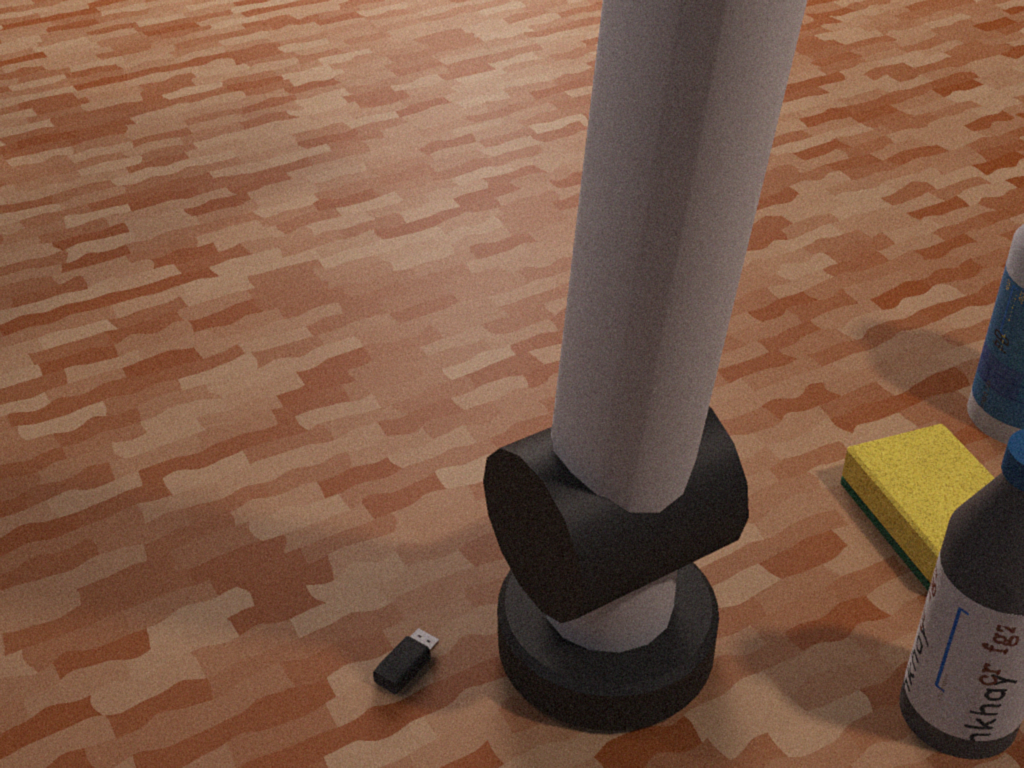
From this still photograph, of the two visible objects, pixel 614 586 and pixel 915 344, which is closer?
pixel 614 586

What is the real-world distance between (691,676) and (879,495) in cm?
18.2

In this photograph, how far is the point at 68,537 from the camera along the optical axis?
74.6 centimetres

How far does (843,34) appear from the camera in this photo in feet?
4.336

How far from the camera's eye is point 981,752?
2.018ft

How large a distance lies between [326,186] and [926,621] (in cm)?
65.8

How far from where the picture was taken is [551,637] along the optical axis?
63.7 centimetres

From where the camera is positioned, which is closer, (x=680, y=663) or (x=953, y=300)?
(x=680, y=663)

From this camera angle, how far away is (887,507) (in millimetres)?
727

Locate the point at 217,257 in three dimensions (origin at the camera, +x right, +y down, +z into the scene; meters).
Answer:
(-0.231, -0.099, 0.988)

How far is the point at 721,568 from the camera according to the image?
72.1 centimetres

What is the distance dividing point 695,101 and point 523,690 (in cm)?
34.1

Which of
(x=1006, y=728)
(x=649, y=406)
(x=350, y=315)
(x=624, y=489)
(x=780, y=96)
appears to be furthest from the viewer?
(x=350, y=315)

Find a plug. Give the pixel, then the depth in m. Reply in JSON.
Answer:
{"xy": [405, 661], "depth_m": 0.657}

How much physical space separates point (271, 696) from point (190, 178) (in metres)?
0.575

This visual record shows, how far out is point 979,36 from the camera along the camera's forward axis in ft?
4.311

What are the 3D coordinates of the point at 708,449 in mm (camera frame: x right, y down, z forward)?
(91, 30, 585)

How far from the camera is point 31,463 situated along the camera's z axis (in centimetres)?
79.8
